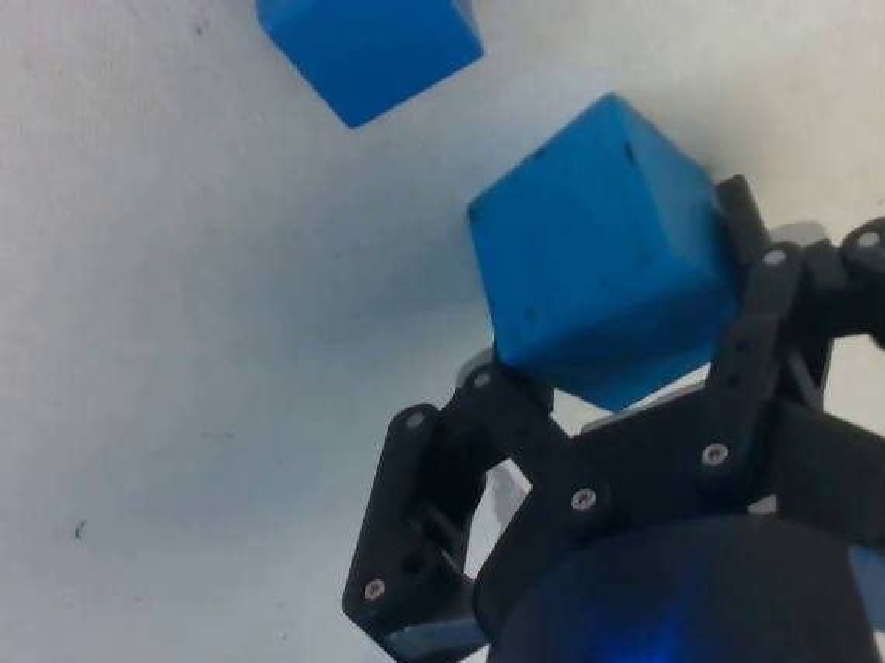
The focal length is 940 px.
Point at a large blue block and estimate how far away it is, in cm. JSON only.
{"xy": [601, 252], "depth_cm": 19.5}
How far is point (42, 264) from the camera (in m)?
0.231
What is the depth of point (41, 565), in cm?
36.8
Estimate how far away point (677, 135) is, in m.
0.236
